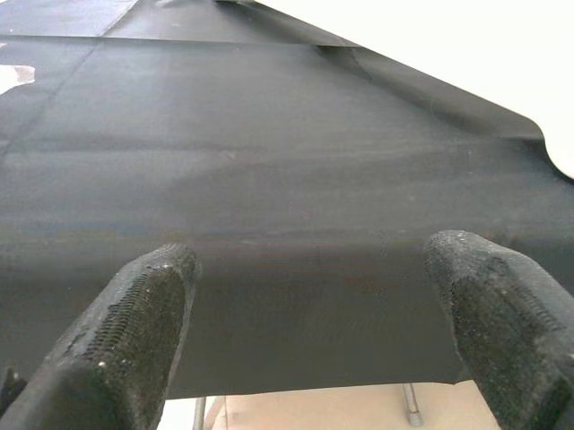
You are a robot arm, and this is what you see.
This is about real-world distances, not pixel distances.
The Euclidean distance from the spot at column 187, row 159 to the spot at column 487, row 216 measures 20.0 centimeters.
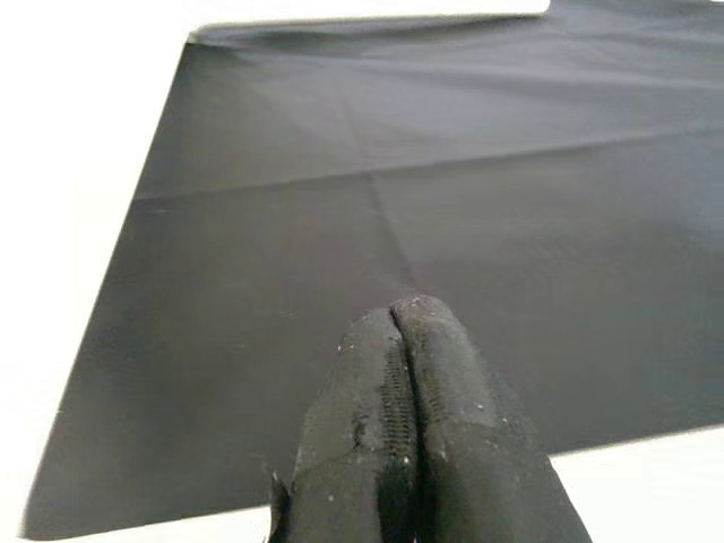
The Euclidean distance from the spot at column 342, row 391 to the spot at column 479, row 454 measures 2.1 centimeters.
